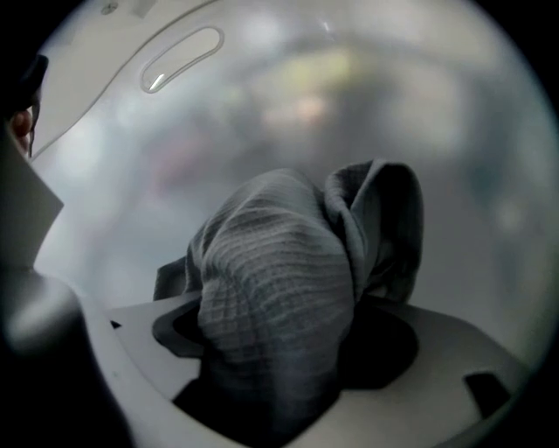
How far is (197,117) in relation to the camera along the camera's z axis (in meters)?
0.256

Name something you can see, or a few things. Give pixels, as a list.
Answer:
- grey waffle cloth [279,289]
